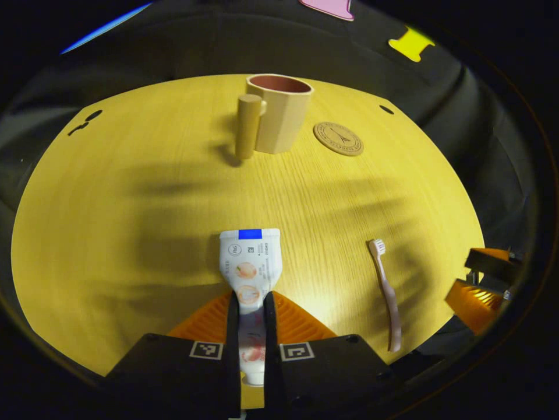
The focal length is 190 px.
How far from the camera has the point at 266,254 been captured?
0.430 feet

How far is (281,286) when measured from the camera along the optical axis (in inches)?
6.47

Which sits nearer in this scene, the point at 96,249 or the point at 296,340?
the point at 296,340

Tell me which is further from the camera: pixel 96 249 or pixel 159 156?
pixel 159 156

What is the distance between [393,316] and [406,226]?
14.5 cm

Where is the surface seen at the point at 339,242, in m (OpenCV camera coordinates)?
(0.068, 0.040, 0.199)

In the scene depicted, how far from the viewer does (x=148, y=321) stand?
116mm

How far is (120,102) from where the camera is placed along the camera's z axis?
0.259 m

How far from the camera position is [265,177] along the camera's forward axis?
21.9 centimetres

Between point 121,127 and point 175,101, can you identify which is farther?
point 175,101

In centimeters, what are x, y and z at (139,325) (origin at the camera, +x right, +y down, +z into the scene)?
(-13.4, 13.2, 11.0)

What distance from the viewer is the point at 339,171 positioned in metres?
0.250

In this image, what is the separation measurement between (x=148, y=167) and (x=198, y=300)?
0.635 ft

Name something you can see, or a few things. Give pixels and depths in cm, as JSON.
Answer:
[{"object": "toothpaste", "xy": [250, 263], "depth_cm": 12.6}]

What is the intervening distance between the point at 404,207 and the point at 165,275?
337 millimetres

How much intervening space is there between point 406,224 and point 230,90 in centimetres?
43.8

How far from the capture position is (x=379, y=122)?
1.237 ft

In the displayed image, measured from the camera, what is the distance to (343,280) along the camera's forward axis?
0.178 m
